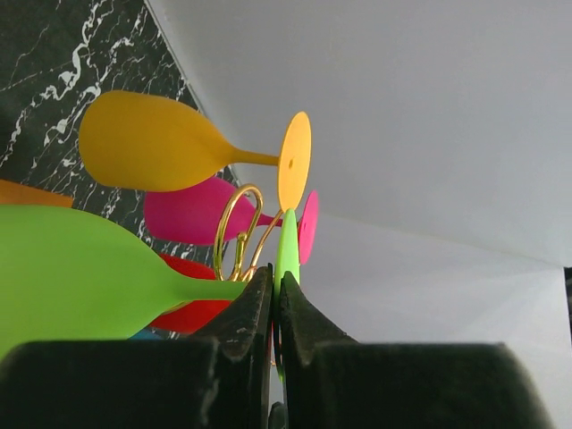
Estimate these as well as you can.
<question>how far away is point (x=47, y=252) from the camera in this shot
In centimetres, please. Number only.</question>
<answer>14.4</answer>
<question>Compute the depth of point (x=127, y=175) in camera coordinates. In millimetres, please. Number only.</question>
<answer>278</answer>
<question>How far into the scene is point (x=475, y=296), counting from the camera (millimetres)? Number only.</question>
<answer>937</answer>
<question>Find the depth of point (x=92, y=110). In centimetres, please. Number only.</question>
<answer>27.9</answer>
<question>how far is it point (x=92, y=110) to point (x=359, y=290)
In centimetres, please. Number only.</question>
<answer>87.2</answer>
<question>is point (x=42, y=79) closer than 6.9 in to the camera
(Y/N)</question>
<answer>N.</answer>
